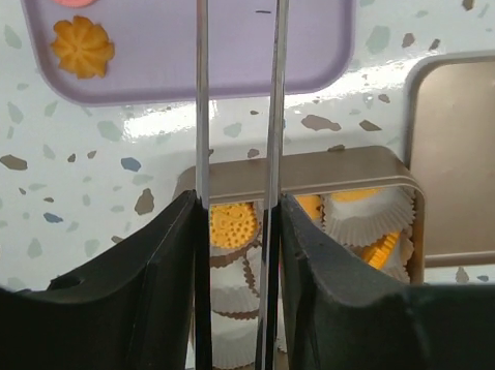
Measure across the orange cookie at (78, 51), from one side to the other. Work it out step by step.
Actual span ≈ 3.8 cm
Edges: (68, 71), (93, 23)
Apparent span = √((93 - 68)² + (71 - 23)²) = 54 px
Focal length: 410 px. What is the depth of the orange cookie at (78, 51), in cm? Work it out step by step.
Depth = focal length · actual span / apparent span = 410 · 3.8 / 54 = 28.9 cm
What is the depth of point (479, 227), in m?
0.35
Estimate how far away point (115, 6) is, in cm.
27.6
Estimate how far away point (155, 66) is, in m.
0.29
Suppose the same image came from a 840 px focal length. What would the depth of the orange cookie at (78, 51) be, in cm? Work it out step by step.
Depth = focal length · actual span / apparent span = 840 · 3.8 / 54 = 59.1 cm
